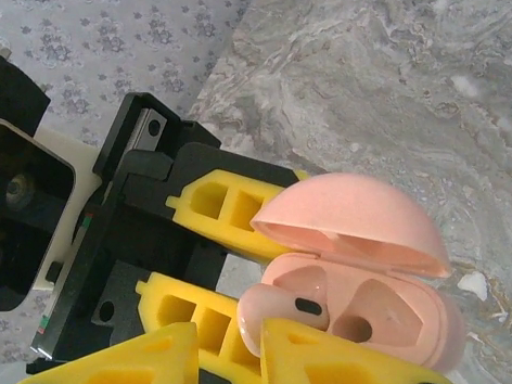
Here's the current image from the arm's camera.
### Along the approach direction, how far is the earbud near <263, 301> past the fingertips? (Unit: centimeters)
Approx. 0.9 cm.

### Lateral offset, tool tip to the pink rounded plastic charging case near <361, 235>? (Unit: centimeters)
2.7 cm right.

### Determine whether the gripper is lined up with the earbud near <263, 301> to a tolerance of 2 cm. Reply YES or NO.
YES.

